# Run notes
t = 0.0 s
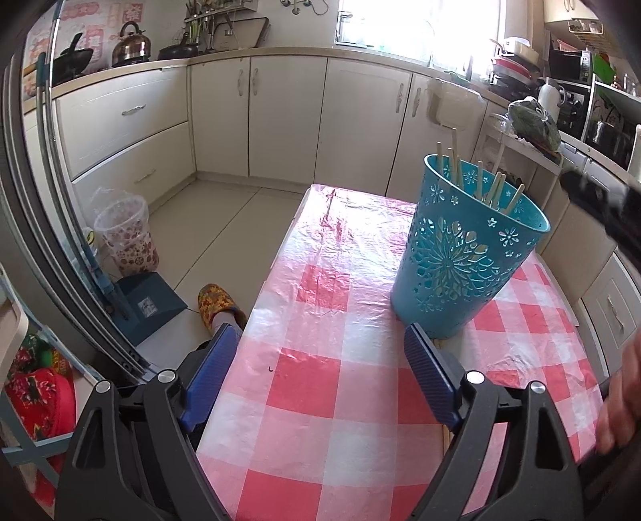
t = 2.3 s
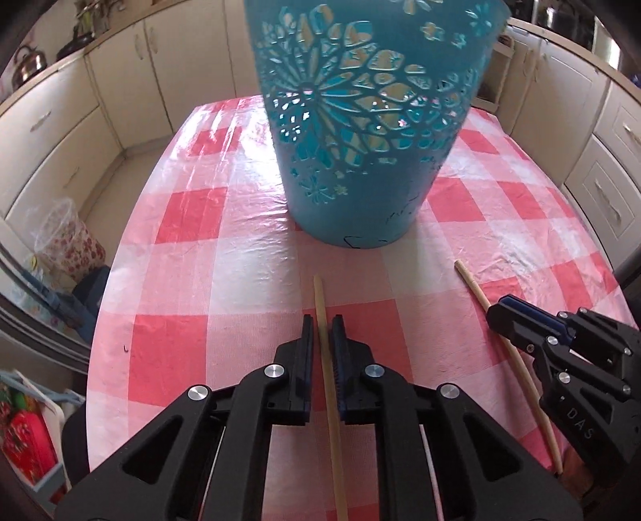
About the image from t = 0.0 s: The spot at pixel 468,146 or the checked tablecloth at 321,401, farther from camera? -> The spot at pixel 468,146.
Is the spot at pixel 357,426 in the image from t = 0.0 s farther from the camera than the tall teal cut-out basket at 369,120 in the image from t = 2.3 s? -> Yes.
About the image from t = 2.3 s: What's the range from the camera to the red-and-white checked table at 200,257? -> ~15 centimeters.
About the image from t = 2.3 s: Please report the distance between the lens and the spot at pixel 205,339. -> ~12 centimeters.
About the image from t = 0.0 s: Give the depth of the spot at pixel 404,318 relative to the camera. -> ~25 centimeters.
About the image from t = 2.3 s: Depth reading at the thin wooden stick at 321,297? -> ~14 centimeters.
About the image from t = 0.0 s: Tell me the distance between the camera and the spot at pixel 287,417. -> ~17 centimeters.
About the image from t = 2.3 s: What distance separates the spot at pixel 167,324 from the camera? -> ~13 centimeters.
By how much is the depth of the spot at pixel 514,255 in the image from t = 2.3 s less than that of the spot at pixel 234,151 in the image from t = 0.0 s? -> 104 centimeters.
